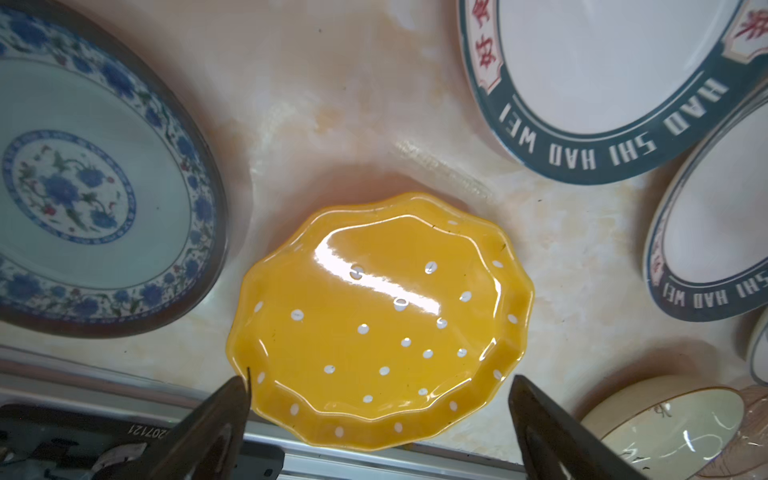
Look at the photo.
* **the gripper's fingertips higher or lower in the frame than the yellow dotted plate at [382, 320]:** Lower.
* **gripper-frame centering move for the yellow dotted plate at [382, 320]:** Right by 0.5 centimetres / down by 4.5 centimetres.
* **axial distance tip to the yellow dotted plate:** 8.0 centimetres.
